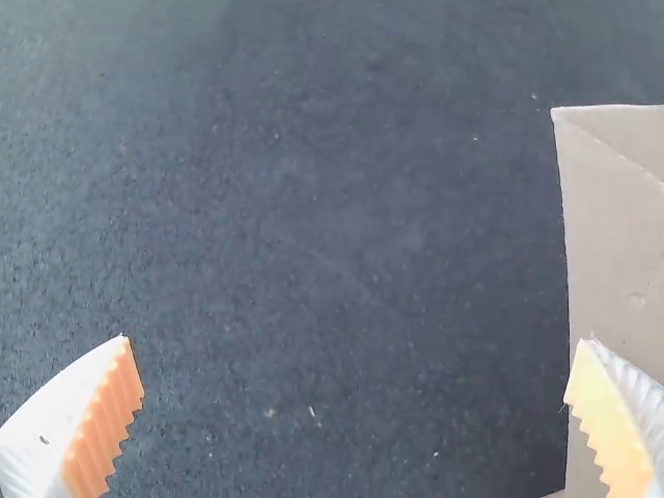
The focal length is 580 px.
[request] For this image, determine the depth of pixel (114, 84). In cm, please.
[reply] It's about 34.7 cm away.
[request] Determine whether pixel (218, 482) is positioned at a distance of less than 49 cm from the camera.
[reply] Yes.
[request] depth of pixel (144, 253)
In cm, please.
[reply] It's roughly 29.1 cm from the lens.
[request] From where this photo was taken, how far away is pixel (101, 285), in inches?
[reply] That's 11.1 in.
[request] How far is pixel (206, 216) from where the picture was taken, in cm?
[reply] 30.2 cm from the camera.
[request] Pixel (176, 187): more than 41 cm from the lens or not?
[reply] No.
